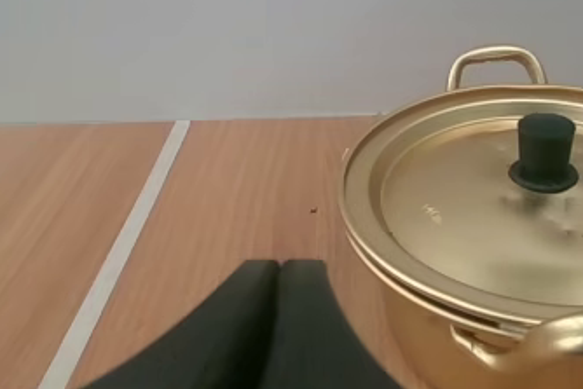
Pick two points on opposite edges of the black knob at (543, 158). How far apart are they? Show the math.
True size ~ 3.1 cm
Edge pixels: (543, 114), (543, 192)
Size in pixels = 192 - 114 = 78 px
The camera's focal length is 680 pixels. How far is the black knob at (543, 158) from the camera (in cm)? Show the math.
Distance = focal length * true size / size in pixels = 680 * 3.1 / 78 = 27.0 cm
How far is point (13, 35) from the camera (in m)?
0.475
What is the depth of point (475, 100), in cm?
34.1
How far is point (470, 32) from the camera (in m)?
0.467
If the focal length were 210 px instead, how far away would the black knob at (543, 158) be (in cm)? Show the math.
Distance = focal length * true size / size in pixels = 210 * 3.1 / 78 = 8.3 cm
